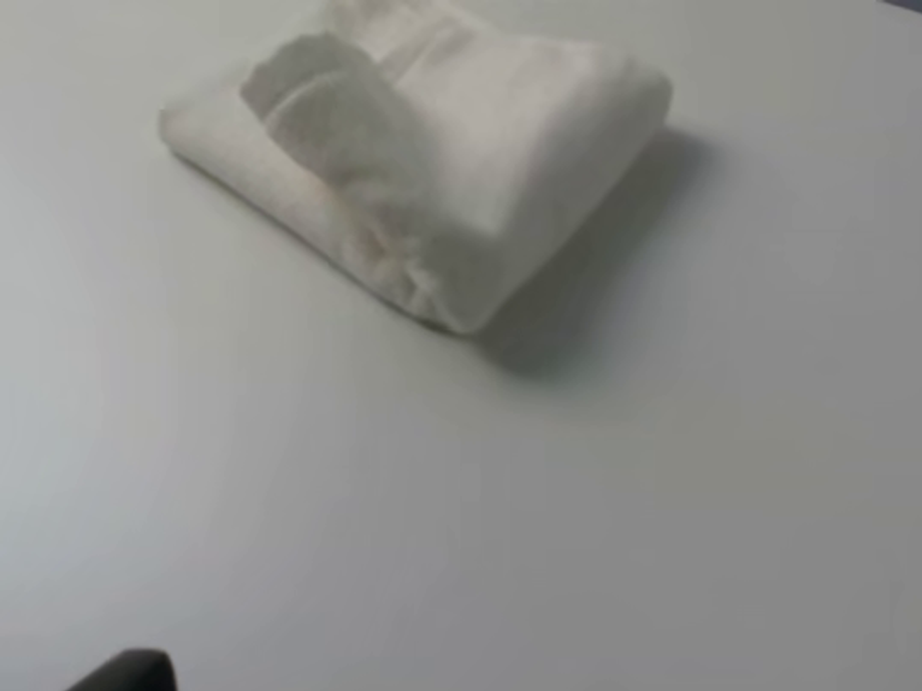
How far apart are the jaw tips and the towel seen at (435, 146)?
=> 385 mm
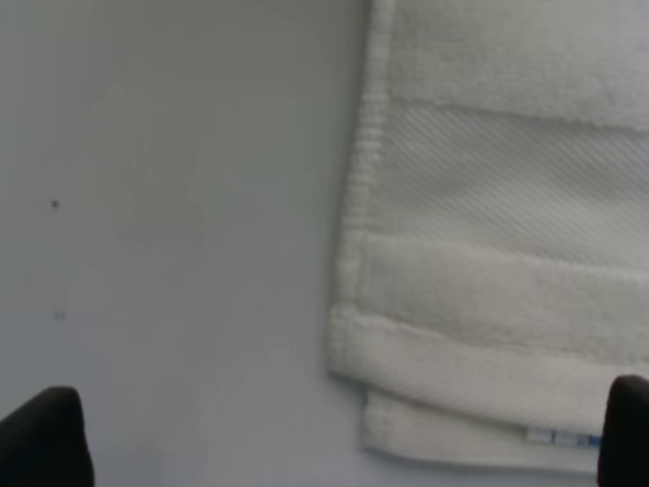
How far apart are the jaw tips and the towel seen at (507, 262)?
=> 47 mm
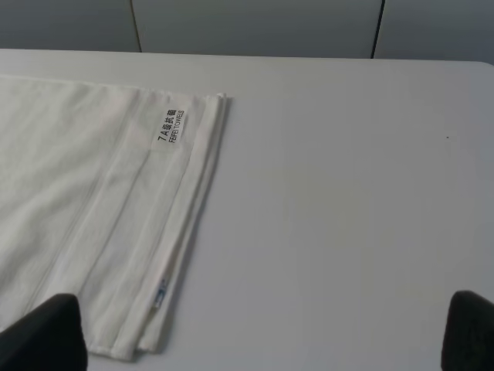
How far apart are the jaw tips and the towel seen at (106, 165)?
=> 419 mm
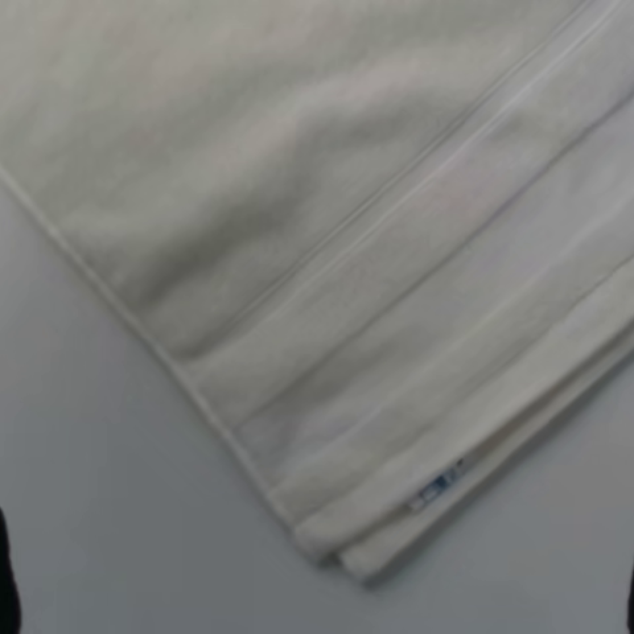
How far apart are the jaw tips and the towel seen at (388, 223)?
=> 229 mm
